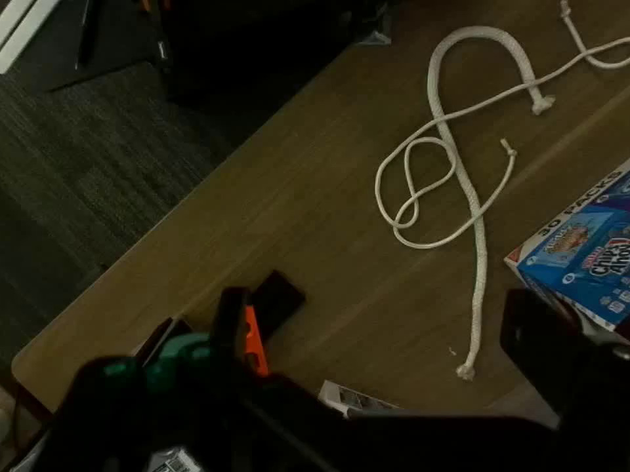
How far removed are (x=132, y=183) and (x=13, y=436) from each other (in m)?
0.78

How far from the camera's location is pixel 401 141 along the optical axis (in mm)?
674

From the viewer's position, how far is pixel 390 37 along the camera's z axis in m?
0.65

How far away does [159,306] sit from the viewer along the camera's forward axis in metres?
0.72

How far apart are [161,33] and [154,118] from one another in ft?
2.86

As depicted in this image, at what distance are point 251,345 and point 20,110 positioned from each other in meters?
1.09

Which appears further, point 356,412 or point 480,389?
point 480,389

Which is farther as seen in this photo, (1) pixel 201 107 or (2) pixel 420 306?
(1) pixel 201 107

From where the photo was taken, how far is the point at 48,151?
133.9cm

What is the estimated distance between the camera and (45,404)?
2.469ft

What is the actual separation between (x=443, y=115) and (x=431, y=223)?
0.15 m

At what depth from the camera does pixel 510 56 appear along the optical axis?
656 millimetres

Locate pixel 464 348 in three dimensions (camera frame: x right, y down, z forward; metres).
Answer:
(0.223, 0.170, 0.739)

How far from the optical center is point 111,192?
1.36 m

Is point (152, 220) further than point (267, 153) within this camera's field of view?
Yes

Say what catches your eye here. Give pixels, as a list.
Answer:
- thick rope [479, 262]
- thin rope [486, 101]

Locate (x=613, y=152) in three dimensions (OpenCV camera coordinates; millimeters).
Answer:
(406, -114, 684)

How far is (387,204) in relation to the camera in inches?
27.28
